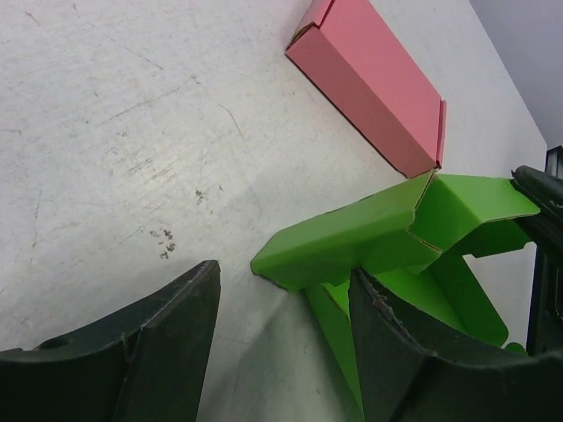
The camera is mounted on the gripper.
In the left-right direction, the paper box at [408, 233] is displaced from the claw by 4.0 centimetres right.
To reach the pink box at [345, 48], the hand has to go right.
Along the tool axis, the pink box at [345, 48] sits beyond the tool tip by 14.6 centimetres.
